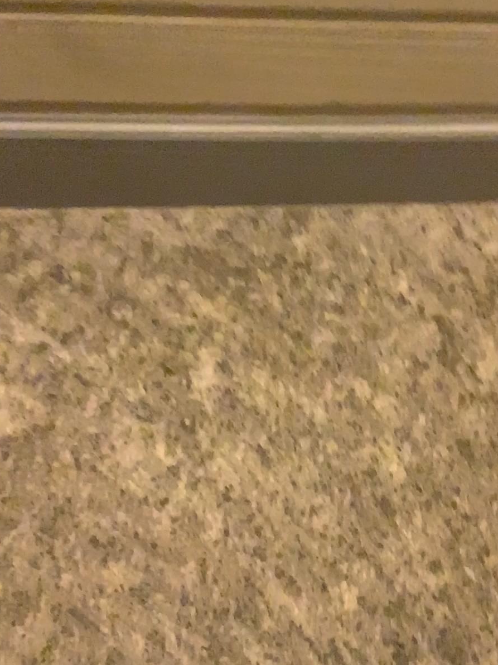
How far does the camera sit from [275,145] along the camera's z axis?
2.99 meters

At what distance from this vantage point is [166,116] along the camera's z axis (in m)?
2.90

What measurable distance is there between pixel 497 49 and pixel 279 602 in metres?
1.96

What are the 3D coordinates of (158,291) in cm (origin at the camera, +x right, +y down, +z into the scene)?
(-27, -12, 269)

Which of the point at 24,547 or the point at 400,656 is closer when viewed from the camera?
the point at 400,656

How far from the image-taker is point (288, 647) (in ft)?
5.65

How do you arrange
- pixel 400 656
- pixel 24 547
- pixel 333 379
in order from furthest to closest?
pixel 333 379, pixel 24 547, pixel 400 656

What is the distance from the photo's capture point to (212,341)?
2.51 m

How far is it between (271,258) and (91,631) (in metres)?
1.44

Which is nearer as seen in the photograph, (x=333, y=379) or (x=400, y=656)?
(x=400, y=656)

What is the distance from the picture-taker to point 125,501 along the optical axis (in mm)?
2014

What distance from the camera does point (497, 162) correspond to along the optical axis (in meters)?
3.08

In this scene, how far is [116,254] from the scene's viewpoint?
285 centimetres

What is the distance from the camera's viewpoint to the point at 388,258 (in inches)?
114

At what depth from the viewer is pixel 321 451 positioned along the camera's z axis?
85.3 inches

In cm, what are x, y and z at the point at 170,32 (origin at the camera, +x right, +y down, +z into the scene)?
(-24, -92, 276)

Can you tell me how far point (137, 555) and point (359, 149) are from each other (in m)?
1.69

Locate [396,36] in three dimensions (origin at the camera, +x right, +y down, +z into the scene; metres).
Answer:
(0.47, -0.94, 2.82)

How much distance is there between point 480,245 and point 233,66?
3.33 ft

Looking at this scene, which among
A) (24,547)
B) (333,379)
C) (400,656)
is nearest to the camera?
(400,656)

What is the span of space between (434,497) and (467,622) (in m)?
0.35

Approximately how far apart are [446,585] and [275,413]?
636mm
